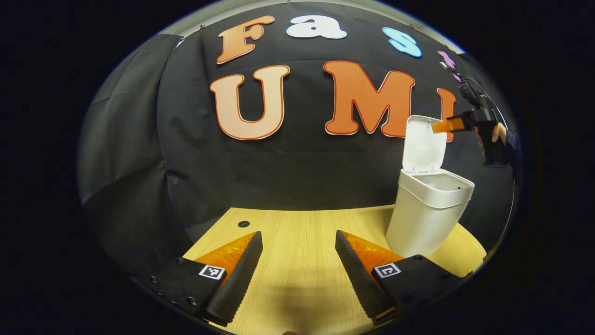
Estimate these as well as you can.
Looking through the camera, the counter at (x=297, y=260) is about 39.1 cm away.
